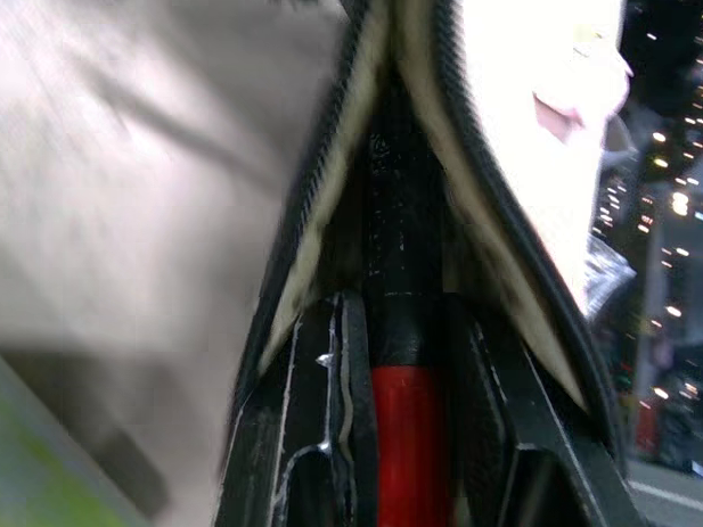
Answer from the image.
Along the camera's viewing axis, the red marker located at (408, 444) is 7.7 centimeters out.
The direct distance between the red marker located at (408, 444) and the surface at (424, 312) works out to 2.4 centimeters.
The range from the camera to the surface at (424, 312) is 8.8 centimeters.
Out of the surface at (369, 269) and the surface at (479, 409), the one further from the camera is the surface at (369, 269).
Of the surface at (252, 375) and the surface at (373, 189), the shallower in depth is the surface at (252, 375).
The z-distance from the camera to the surface at (351, 287) is 10.2 centimeters.
The depth of the surface at (389, 517) is 7.4 centimeters.
